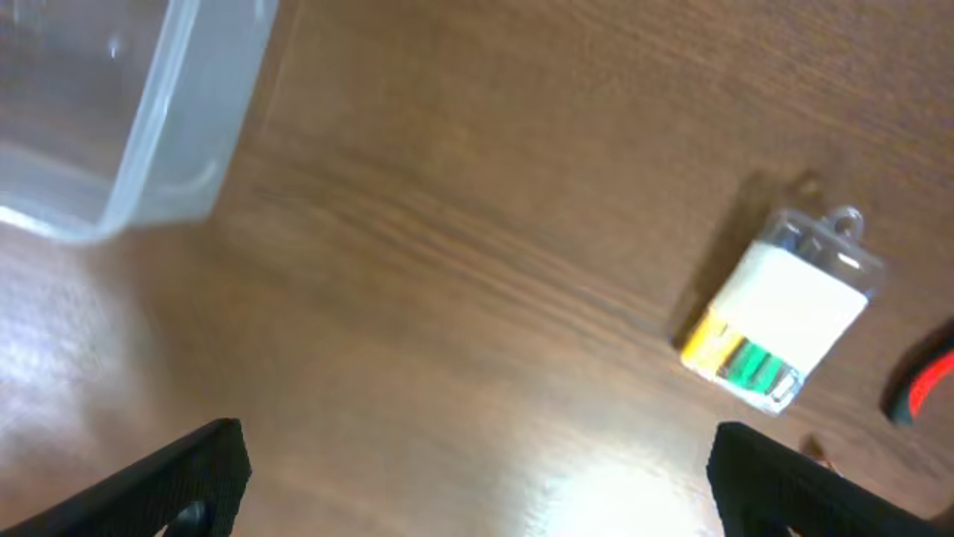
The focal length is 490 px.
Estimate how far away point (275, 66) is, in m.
0.297
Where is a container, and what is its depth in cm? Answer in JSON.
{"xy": [802, 284], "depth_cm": 27.0}
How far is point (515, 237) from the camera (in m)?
0.307
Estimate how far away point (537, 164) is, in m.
0.303
